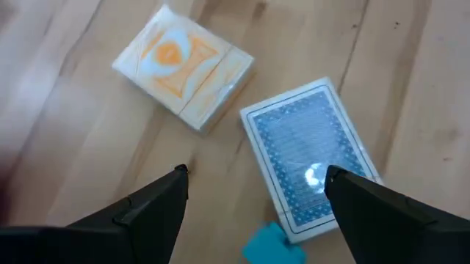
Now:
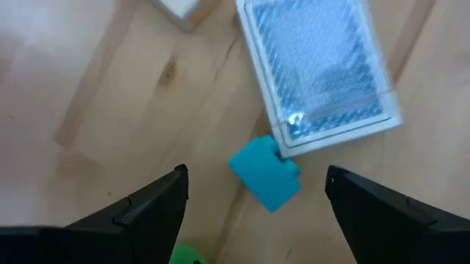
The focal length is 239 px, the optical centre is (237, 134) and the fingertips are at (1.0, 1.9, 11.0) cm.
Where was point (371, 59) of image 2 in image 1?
[357, 150]
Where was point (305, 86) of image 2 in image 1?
[303, 177]
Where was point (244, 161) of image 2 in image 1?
[256, 251]
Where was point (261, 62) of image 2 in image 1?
[263, 158]
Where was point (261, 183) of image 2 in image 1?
out of view
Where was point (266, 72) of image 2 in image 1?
[269, 166]
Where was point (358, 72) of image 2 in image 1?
[347, 162]
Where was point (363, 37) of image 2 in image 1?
[346, 133]
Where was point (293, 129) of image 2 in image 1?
[297, 216]
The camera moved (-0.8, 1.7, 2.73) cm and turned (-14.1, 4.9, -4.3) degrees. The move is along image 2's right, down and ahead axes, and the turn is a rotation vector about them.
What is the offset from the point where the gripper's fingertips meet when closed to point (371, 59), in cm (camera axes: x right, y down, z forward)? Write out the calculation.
Same point in image 1: (357, 150)
Lens distortion: small
Without the rotation = (357, 150) rotated by (14.1, -4.9, 4.3) degrees = (334, 99)
Shift in y = 99 - 59 = 40 px
Pixels from centre = 99 - 134 = -35 px
Depth = (focal length · move down - pixels from centre · move ahead) / shift = (239 · 1.7 - (-35) · 2.73) / 40 = (406.3 - (-95.55)) / 40 = 501.85 / 40 = 12.5 cm
Right of the camera = (x - centre x) · depth / focal length = (371 - 237) · 12.5 / 239 = 7.0 cm
Down from the camera = (y - centre y) · depth / focal length = (59 - 134) · 12.5 / 239 = -3.9 cm
From the fingertips = (right, down, depth) - fingertips = (7.0, -3.9, 12.5) - (1.0, 1.9, 11.0) = (6.0, -5.8, 1.5) cm
Between the fingers? no
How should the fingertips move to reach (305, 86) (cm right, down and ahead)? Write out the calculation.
Same point in image 1: (303, 177)
Lens distortion: small
Without the rotation = (303, 177) rotated by (14.1, -4.9, 4.3) degrees = (279, 121)
Shift in y = 121 - 86 = 35 px
Pixels from centre = 121 - 134 = -13 px
Depth = (focal length · move down - pixels from centre · move ahead) / shift = (239 · 1.7 - (-13) · 2.73) / 35 = (406.3 - (-35.49)) / 35 = 441.79 / 35 = 12.6 cm
Right of the camera = (x - centre x) · depth / focal length = (305 - 237) · 12.6 / 239 = 3.6 cm
Down from the camera = (y - centre y) · depth / focal length = (86 - 134) · 12.6 / 239 = -2.5 cm
From the fingertips = (right, down, depth) - fingertips = (3.6, -2.5, 12.6) - (1.0, 1.9, 11.0) = (2.6, -4.4, 1.6) cm
Between the fingers? no
